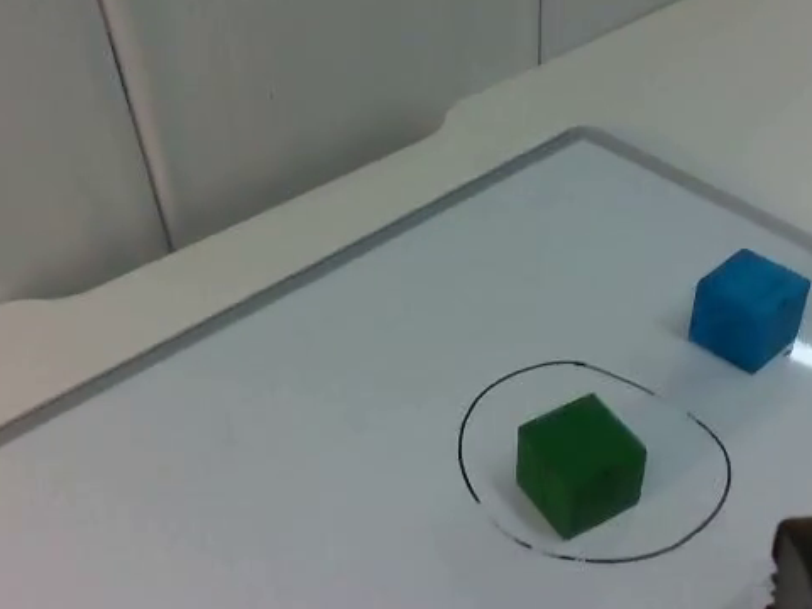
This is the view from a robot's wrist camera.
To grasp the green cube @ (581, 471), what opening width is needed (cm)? 6.7 centimeters.
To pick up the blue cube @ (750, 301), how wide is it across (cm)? 7.2 centimeters.
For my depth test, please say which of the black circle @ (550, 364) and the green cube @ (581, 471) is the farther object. The black circle.
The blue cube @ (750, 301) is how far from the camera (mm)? 624 millimeters.
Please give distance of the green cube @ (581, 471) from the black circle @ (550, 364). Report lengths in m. 0.139 meters.
